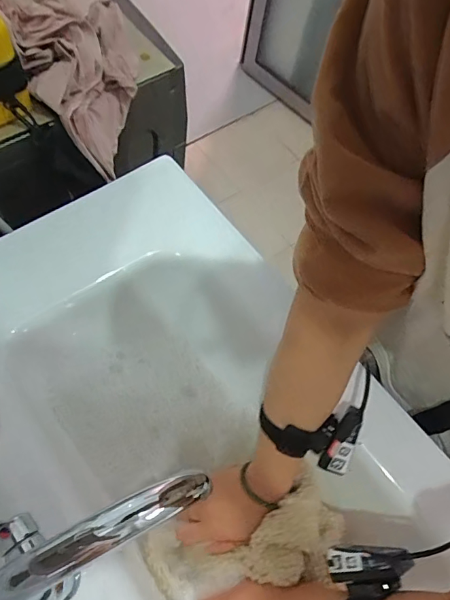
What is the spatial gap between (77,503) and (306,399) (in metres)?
0.292

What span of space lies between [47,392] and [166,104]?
18.71 inches

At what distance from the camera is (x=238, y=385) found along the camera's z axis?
0.558 m

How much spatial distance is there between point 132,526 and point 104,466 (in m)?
0.319

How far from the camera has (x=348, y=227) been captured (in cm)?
25.9

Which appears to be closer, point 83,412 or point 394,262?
point 394,262

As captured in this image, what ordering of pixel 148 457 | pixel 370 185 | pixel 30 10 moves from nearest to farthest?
pixel 370 185, pixel 148 457, pixel 30 10

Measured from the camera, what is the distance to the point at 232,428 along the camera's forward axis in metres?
0.551

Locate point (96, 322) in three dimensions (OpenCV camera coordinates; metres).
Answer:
(-0.170, 0.034, 0.549)

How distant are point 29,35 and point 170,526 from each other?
622 mm

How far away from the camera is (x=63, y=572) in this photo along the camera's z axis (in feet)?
0.629

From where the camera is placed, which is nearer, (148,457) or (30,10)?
(148,457)

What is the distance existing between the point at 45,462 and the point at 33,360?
127 mm

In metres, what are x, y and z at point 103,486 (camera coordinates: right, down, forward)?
(-0.150, 0.231, 0.483)

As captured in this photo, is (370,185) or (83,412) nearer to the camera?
(370,185)

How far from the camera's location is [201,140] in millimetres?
1804

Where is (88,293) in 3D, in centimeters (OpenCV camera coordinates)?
(-17.7, -0.4, 54.4)

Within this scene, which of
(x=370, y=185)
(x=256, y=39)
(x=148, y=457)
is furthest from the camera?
(x=256, y=39)

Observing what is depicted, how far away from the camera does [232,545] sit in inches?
17.69

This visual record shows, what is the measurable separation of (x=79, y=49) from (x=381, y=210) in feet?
1.647

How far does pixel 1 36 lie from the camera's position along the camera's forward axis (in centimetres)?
51.2

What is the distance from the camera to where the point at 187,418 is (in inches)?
21.77

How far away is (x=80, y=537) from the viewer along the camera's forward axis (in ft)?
0.663
